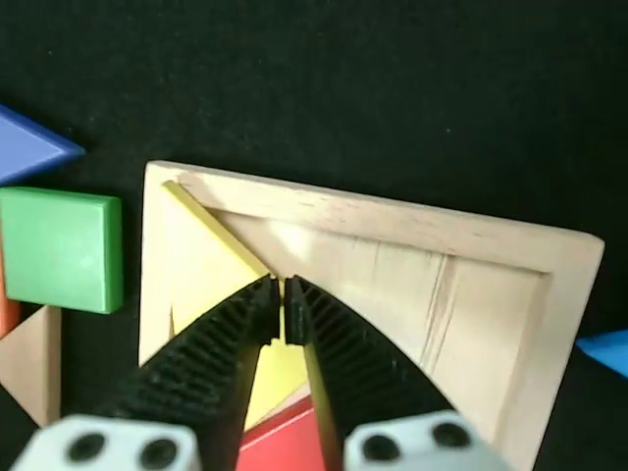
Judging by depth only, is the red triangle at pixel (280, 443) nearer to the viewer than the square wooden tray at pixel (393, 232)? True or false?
False

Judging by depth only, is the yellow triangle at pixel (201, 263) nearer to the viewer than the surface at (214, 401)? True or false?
False

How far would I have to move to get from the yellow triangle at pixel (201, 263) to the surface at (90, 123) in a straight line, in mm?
53 millimeters

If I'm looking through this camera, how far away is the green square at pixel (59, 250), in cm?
13.4 centimeters

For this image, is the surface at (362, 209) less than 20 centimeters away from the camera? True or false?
True

